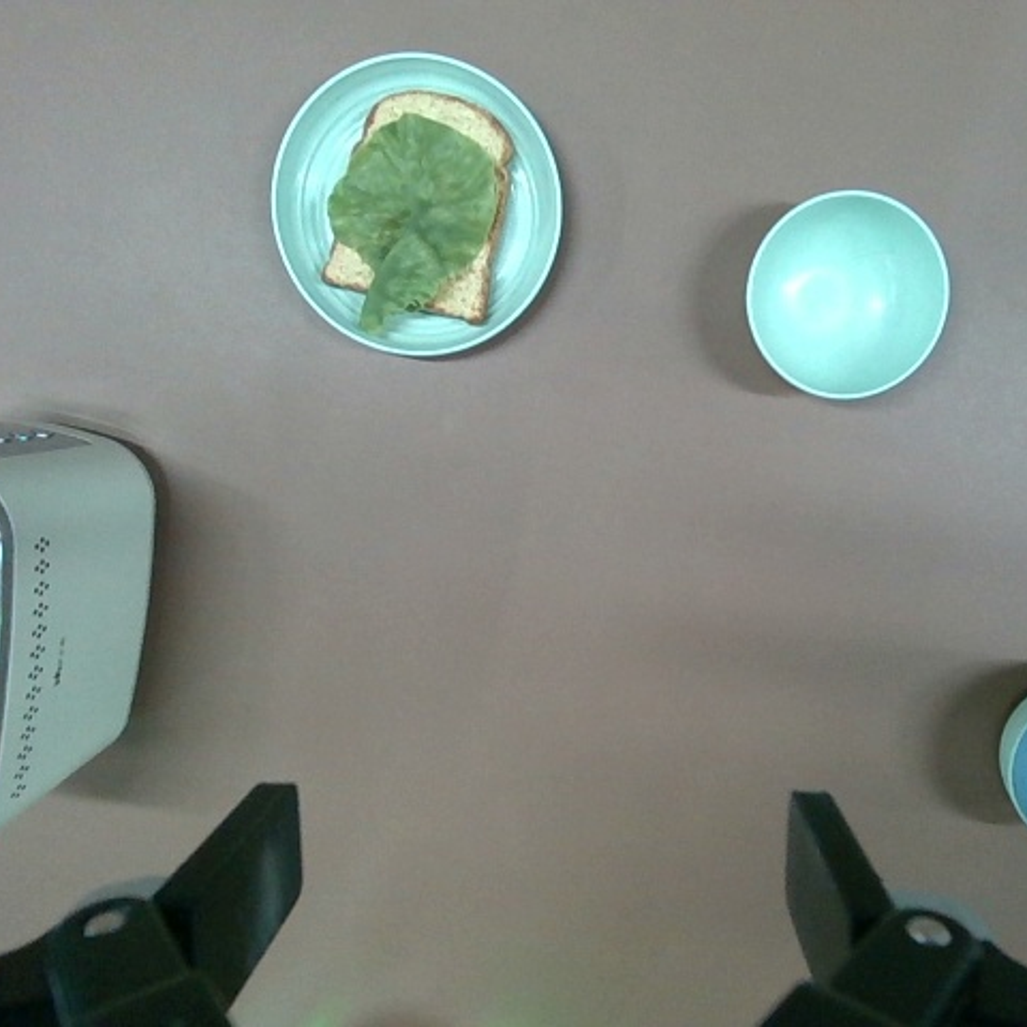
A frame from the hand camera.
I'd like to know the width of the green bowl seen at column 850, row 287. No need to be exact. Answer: 135 millimetres or so.
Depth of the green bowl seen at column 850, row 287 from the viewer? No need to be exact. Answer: About 587 millimetres from the camera.
